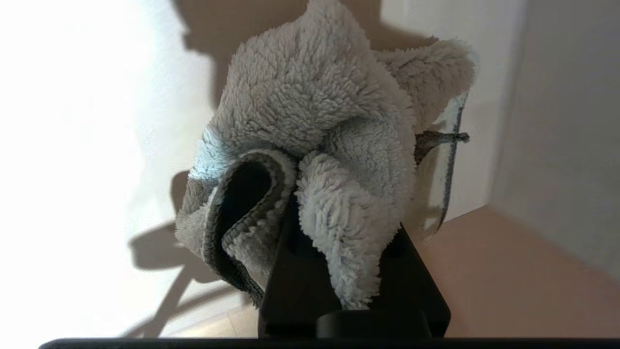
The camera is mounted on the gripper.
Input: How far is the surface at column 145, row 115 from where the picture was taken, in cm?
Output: Roughly 10.3 centimetres
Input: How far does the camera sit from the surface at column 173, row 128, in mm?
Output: Roughly 108 millimetres
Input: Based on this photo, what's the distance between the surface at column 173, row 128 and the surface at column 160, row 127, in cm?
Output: Roughly 0.4 centimetres
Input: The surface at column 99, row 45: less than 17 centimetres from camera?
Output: Yes
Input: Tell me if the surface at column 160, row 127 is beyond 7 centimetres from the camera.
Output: Yes
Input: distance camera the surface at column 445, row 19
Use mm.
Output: Roughly 125 millimetres
